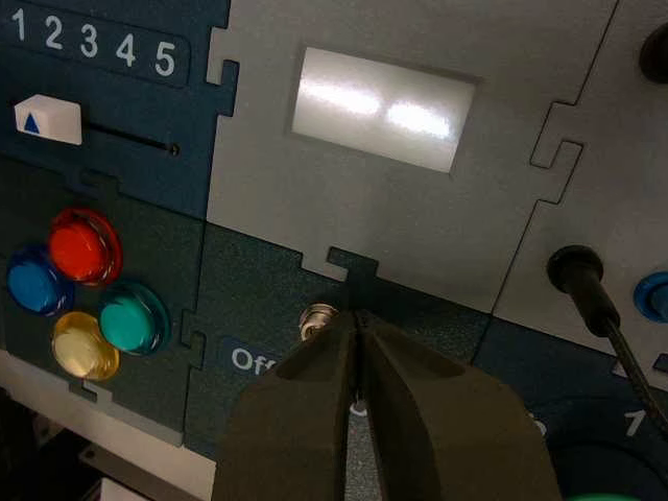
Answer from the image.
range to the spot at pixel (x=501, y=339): 0.137 meters
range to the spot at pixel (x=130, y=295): 0.170 meters
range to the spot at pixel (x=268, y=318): 0.160 meters
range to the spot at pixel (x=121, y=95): 0.148 meters
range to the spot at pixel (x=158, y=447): 0.326 meters
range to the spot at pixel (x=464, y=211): 0.128 meters
